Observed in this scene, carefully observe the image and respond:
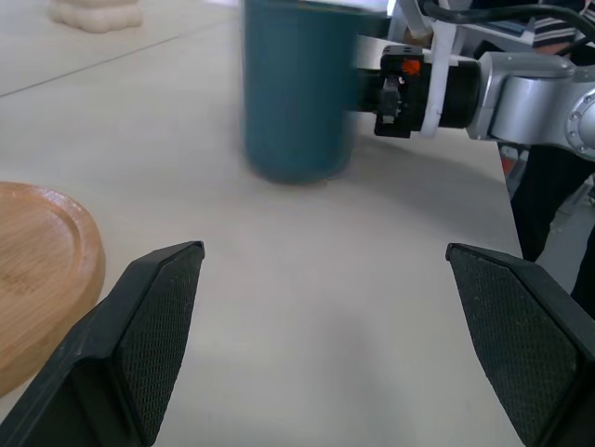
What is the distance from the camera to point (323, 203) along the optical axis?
23.0cm

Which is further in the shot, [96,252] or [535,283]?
[96,252]

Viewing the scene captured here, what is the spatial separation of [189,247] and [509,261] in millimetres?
75

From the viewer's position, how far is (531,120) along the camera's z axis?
0.823ft

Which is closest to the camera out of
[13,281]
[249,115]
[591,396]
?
[591,396]

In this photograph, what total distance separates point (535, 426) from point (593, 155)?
0.249 meters

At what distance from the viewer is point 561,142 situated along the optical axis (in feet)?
0.828

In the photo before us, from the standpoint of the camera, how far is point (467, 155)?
317 millimetres

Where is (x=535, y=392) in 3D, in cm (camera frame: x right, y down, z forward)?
(4.4, 3.1, 6.6)

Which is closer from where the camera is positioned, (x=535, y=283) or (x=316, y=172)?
(x=535, y=283)

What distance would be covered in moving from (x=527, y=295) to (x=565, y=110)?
23.9 cm

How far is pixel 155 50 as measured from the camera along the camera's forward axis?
42.4 centimetres

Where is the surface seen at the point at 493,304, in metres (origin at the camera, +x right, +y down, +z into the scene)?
(0.043, 0.018, 0.081)

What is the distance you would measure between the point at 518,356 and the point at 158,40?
1.680 feet

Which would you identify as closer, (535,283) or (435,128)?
(535,283)

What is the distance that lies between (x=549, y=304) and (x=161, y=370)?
7.5 cm

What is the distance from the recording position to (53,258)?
6.17 inches

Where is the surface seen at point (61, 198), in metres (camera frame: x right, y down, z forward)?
(-0.118, -0.013, 0.181)

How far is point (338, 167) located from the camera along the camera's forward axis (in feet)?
0.816

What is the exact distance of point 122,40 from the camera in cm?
43.7

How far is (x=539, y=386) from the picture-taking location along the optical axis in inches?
2.57

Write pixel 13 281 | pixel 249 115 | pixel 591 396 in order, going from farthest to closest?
pixel 249 115
pixel 13 281
pixel 591 396
